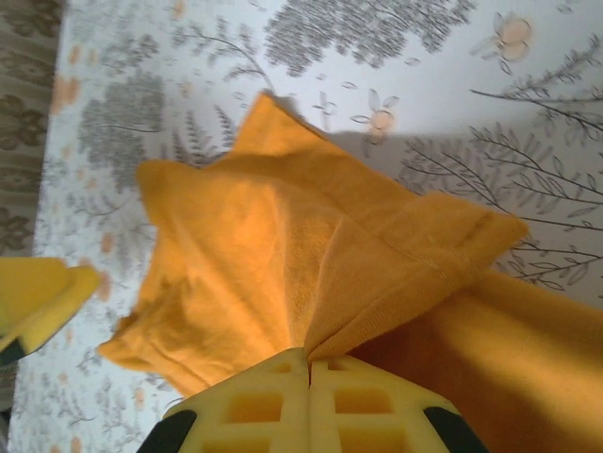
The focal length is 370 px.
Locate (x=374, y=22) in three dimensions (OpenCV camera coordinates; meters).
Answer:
(0.035, -0.100, 0.180)

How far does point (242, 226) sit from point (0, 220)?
465 millimetres

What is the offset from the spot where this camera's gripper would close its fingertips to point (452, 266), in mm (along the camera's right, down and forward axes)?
(43, -24, 15)

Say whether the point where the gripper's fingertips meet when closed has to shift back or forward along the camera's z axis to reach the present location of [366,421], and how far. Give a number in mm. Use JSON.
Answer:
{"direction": "back", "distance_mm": 33}

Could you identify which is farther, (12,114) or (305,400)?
(12,114)

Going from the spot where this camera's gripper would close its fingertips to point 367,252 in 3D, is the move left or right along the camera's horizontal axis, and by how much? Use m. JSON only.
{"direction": "right", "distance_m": 0.019}

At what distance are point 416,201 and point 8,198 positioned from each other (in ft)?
1.779

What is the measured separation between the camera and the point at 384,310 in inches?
3.68

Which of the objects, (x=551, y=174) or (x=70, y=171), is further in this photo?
(x=70, y=171)

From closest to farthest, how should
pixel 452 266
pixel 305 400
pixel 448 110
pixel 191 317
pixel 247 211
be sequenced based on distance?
pixel 305 400 → pixel 452 266 → pixel 448 110 → pixel 247 211 → pixel 191 317

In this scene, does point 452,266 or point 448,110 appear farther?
point 448,110

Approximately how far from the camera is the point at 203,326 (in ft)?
0.668

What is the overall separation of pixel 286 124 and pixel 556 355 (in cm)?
15.8

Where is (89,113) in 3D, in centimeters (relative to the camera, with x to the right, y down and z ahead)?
(-21.5, -11.3, 36.6)

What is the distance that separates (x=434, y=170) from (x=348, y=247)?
0.217 ft

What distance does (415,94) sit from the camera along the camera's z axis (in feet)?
0.543

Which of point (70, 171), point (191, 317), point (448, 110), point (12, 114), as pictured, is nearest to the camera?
point (448, 110)

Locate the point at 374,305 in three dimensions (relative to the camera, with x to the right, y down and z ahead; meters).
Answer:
(0.018, 0.020, 0.093)

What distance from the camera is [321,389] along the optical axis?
0.070m

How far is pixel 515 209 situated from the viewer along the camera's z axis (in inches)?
5.52

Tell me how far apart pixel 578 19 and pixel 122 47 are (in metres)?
0.342

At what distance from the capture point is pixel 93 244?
0.348 meters

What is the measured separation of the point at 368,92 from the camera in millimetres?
180

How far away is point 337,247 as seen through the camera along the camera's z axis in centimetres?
11.9

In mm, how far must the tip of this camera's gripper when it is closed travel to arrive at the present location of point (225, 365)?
104

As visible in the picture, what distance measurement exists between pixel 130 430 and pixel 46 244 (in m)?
0.246

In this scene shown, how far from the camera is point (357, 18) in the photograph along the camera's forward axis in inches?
7.30
